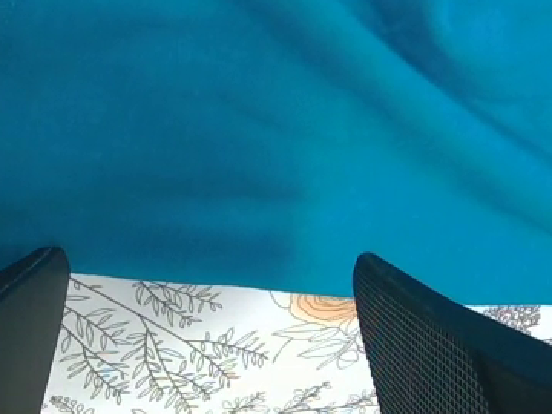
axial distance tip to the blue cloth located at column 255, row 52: 1.3 inches.
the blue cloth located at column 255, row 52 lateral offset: Right by 0.5 inches.
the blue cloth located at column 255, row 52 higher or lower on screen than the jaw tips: Higher.
